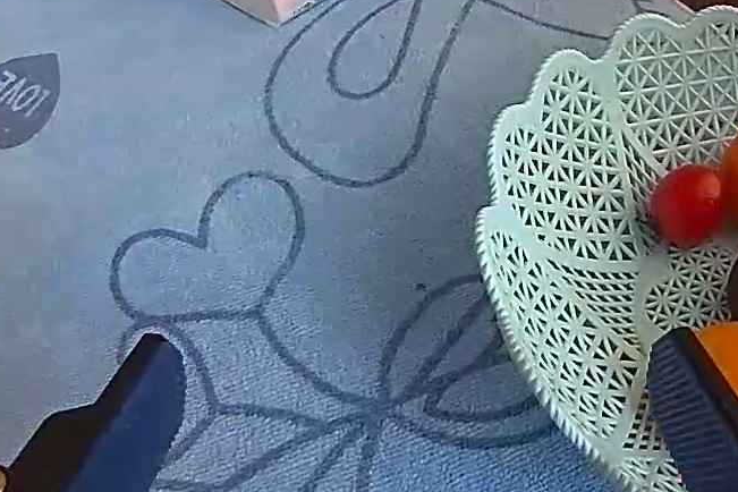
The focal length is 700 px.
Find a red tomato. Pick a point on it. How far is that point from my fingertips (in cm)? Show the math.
Where the fingertips would meet: at (415, 333), depth ≈ 13.1 cm
Red tomato: at (690, 198), depth ≈ 22.7 cm
Forward = object depth - fingertip depth = 22.7 - 13.1 = 9.6 cm
Right of the fingertips ≈ 9.4 cm
Down from the fingertips ≈ -1.8 cm
Straight-line distance = √(forward² + right² + down²) = √(9.6² + 9.4² + (-1.8)²) = 13.6 cm
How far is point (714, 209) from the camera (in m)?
0.226
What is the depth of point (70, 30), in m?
0.364
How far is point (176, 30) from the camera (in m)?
0.359
